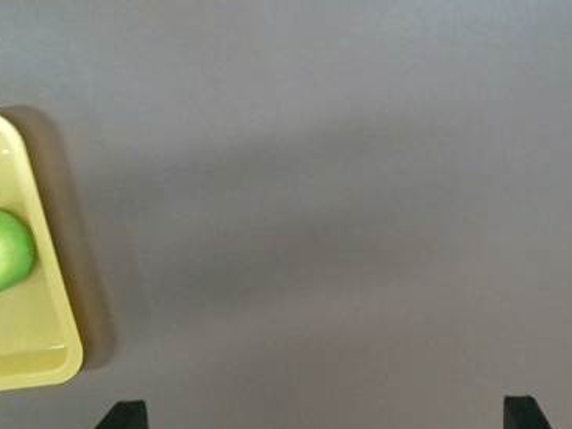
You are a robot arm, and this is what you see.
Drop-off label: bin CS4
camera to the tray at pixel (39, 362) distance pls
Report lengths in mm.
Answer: I'd say 626 mm.
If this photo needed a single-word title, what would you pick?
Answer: Emptiness
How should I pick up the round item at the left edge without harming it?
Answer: Close the gripper gently around its sides and lift slowly, so it doesn't get bruised or roll away.
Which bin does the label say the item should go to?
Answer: The label says it should go to bin CS4.
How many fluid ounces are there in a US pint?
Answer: 16 fluid ounces
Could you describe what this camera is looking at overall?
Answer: The view is mostly a plain grey surface with soft shadows across it. At the left edge, part of a yellow tray holds a rounded green object, and two dark gripper tips poke in along the bottom.
